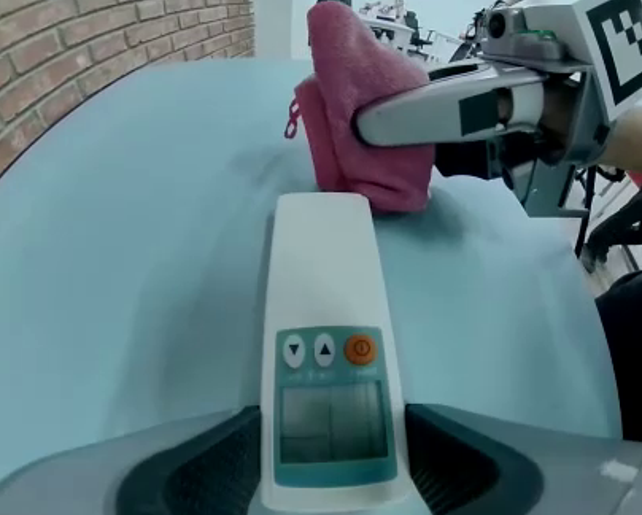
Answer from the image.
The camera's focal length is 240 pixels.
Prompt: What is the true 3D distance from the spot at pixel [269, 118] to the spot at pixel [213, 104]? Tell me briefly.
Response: Close to 9 cm.

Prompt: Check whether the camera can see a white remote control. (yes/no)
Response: Yes.

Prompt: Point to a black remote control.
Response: I don't see a black remote control.

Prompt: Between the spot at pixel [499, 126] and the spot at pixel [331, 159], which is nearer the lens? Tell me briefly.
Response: The spot at pixel [499, 126] sits closer.

